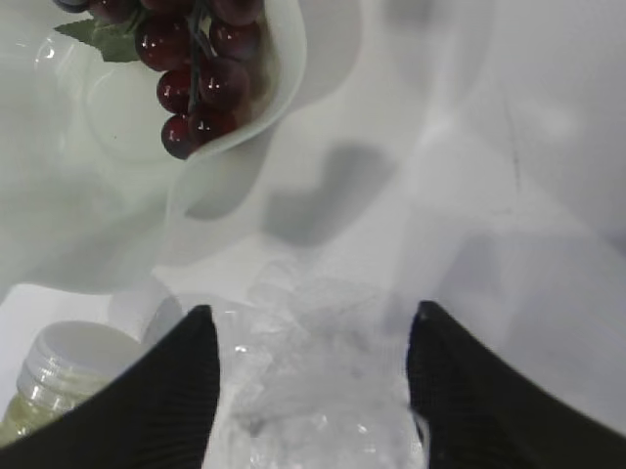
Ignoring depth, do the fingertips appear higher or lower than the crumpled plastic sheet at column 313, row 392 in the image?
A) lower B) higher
B)
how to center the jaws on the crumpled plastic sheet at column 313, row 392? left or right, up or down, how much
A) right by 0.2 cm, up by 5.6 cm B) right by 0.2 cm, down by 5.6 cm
B)
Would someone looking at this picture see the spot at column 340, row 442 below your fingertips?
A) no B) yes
B)
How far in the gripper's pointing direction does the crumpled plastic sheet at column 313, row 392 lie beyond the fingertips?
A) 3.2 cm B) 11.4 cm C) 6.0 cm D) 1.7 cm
A)
